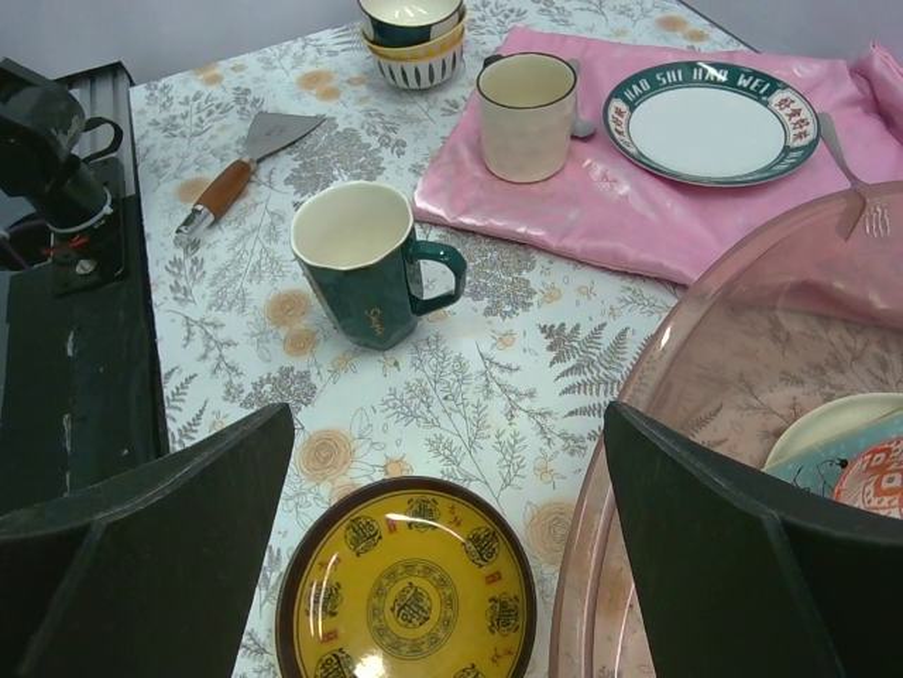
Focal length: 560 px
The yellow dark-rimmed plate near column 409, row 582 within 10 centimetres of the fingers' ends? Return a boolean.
False
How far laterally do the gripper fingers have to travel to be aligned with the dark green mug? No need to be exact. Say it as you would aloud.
Left six centimetres
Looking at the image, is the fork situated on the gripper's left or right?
Right
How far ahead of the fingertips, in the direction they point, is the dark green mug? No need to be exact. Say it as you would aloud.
Twenty-two centimetres
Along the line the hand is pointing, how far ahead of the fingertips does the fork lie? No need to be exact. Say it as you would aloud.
Fifteen centimetres
